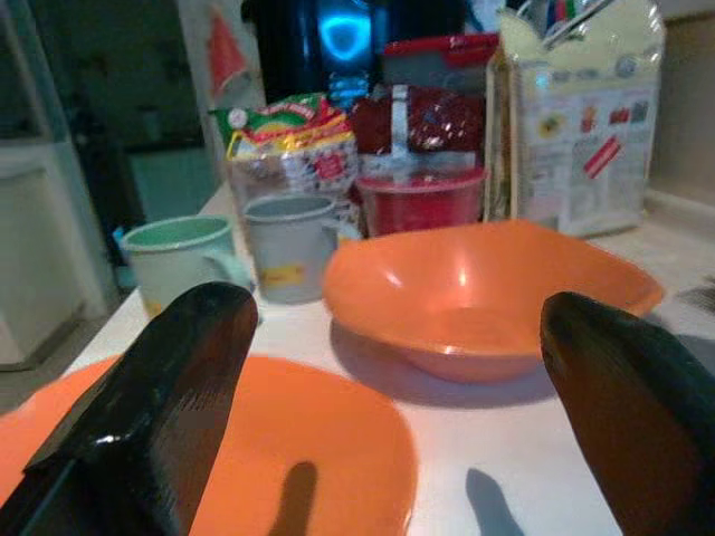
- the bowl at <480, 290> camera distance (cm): 34.4
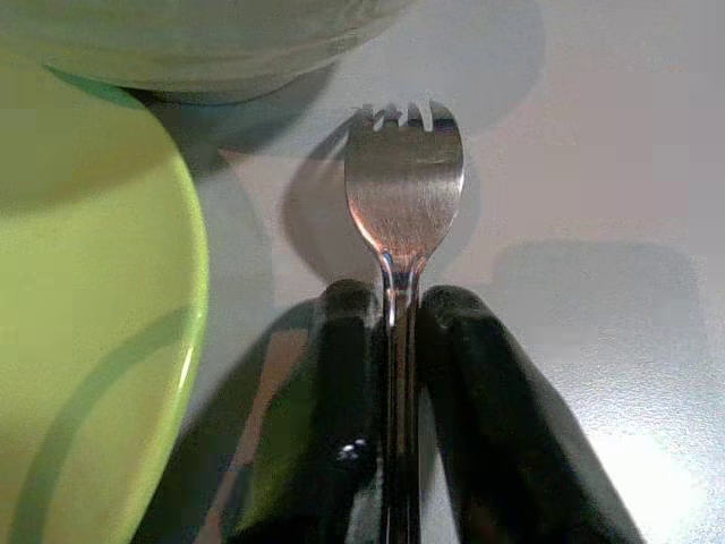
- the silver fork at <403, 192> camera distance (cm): 10.7
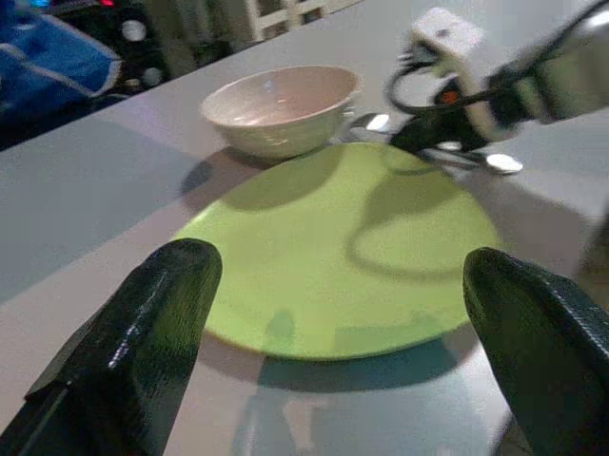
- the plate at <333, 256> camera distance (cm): 27.0
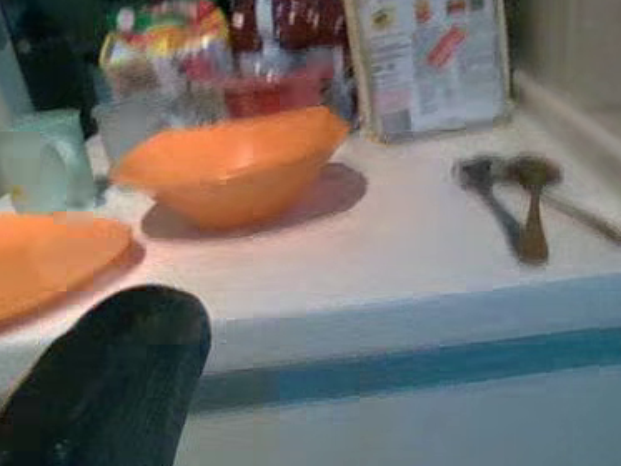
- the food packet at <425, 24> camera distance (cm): 65.1
